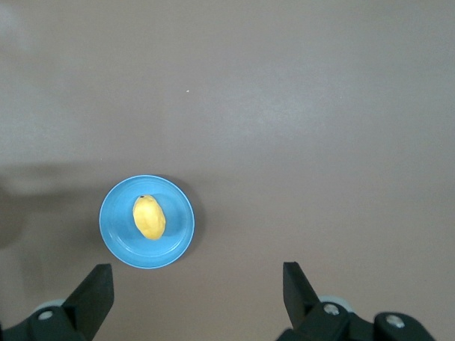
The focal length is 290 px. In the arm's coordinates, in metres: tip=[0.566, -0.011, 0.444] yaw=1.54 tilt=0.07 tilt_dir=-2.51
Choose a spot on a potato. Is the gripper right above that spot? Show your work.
Potato: pixel (149, 217)
Spot straight below the gripper: (218, 177)
Offset right in the picture ≈ -0.131 m
Offset up in the picture ≈ -0.067 m
Picture right, in the arm's axes = (cos(yaw), sin(yaw)) = (cos(1.54), sin(1.54)) = (0.031, 1.000)
Picture up, in the arm's axes = (-sin(yaw), cos(yaw)) = (-1.000, 0.031)
Move = offset right · picture right + offset up · picture up = -0.131 · (0.031, 1.000) + (-0.067) · (-1.000, 0.031) = (0.063, -0.133) m
Target = tip + move = (0.566, -0.011) + (0.063, -0.133) = (0.629, -0.144) m
Length of the move = √(0.063² + (-0.133)²) = 0.147 m
Lined up (within 0.02 m)? 0.147 ≥ 0.02, so no
